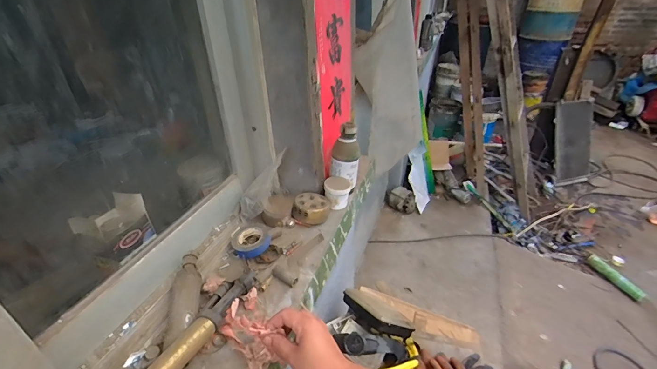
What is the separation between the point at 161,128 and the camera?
472 millimetres

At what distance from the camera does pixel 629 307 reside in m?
1.686

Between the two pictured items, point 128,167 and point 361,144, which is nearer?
point 128,167

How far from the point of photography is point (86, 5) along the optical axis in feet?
1.167

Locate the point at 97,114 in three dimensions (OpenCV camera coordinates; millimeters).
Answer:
(-274, -83, 384)

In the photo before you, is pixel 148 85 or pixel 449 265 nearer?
pixel 148 85

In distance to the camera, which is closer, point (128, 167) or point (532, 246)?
point (128, 167)

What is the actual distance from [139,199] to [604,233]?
265.9 cm

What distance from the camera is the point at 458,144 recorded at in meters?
2.488

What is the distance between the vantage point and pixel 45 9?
1.058 feet

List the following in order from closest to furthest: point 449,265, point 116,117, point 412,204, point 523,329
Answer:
point 116,117
point 523,329
point 449,265
point 412,204

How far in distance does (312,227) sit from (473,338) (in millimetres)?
586

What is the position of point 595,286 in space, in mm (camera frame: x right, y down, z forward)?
(1466, 563, 1786)

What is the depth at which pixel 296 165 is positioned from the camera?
2.304ft

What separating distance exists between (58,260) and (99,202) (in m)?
0.077

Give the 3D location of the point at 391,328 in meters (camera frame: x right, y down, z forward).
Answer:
(0.144, 0.329, 0.739)

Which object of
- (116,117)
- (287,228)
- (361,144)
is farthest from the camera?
(361,144)

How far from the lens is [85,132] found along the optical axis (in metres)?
0.372

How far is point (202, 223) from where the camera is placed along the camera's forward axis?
575mm

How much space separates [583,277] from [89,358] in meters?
2.266

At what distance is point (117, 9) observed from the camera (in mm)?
387

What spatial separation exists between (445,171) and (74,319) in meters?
2.286

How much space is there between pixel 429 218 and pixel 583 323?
35.72 inches
